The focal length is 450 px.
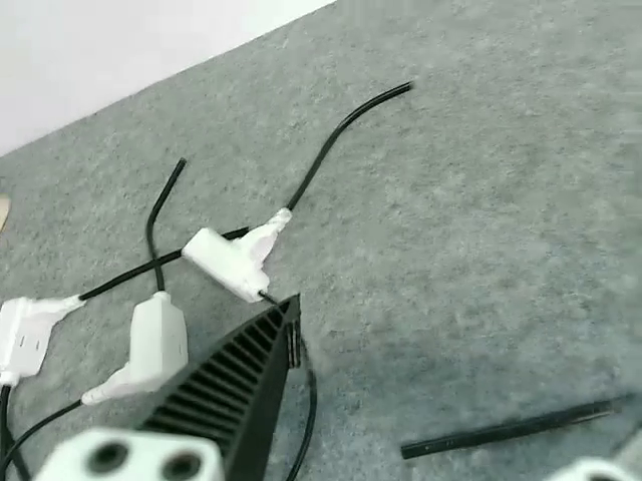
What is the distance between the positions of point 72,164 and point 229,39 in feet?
0.587

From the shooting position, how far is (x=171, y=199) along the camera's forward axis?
33.6 centimetres

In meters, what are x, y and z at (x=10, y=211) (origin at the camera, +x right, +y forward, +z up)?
(-0.281, 0.411, 0.027)

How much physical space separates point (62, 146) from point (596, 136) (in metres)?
0.434

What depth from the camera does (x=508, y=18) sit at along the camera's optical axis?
0.297 meters

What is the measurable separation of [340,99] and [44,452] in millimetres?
293

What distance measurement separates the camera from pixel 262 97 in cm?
35.2

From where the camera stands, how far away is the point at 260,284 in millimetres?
255

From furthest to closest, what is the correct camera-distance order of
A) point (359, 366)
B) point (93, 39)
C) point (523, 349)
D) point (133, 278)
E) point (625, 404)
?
point (93, 39), point (133, 278), point (359, 366), point (523, 349), point (625, 404)

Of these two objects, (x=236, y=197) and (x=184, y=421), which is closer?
(x=184, y=421)

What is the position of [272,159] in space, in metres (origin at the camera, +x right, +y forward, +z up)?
(-0.034, 0.315, 0.057)

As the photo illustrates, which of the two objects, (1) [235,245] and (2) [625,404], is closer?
(2) [625,404]

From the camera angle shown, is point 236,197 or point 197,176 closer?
point 236,197

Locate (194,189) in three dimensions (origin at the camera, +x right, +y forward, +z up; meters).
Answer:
(-0.093, 0.331, 0.037)

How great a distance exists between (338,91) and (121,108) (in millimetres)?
222

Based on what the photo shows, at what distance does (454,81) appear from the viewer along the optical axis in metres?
0.287

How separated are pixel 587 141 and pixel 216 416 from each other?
230 mm

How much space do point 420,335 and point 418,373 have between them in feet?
0.059

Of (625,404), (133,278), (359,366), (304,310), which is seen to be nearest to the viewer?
(625,404)

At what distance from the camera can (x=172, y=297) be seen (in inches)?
11.45

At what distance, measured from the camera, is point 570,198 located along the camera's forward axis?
8.79 inches

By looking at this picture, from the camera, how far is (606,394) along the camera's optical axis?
18.1cm

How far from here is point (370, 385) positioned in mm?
217
